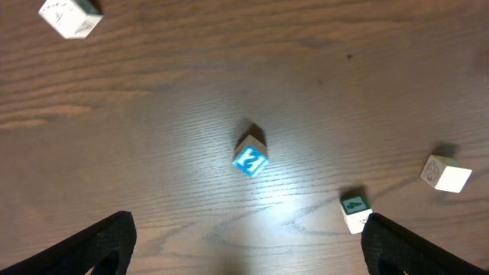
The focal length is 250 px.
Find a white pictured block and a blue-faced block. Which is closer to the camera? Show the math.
White pictured block: pixel (355, 207), depth ≈ 30.3 cm
Blue-faced block: pixel (250, 161), depth ≈ 26.8 cm
Comparison: 26.8 < 30.3
Closer: blue-faced block
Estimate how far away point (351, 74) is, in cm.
26.2
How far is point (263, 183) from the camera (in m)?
0.315
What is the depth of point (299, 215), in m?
0.334
